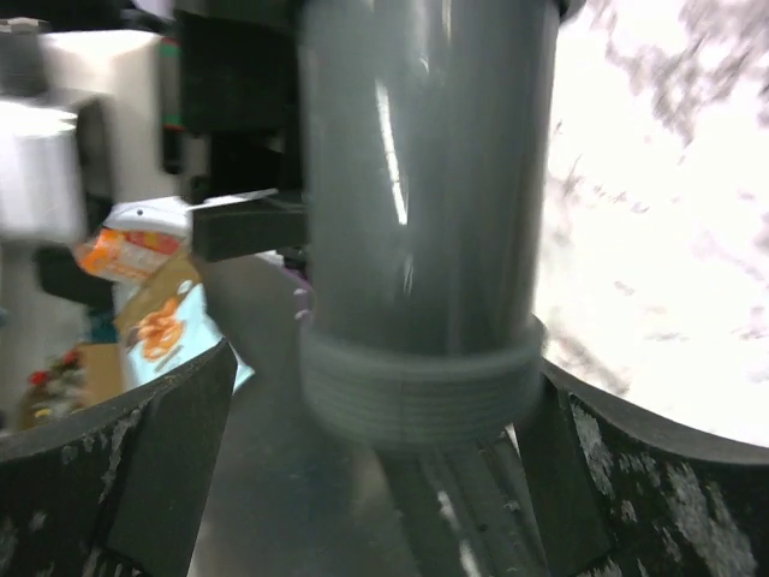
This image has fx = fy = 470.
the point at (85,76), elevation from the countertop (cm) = 44
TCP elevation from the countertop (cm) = 37
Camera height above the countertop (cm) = 50
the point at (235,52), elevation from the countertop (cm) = 41
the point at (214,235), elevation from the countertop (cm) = 38
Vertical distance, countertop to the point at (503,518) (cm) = 0
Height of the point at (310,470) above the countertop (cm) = 0
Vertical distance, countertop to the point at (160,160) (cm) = 41
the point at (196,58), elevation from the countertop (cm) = 42
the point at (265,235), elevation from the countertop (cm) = 37
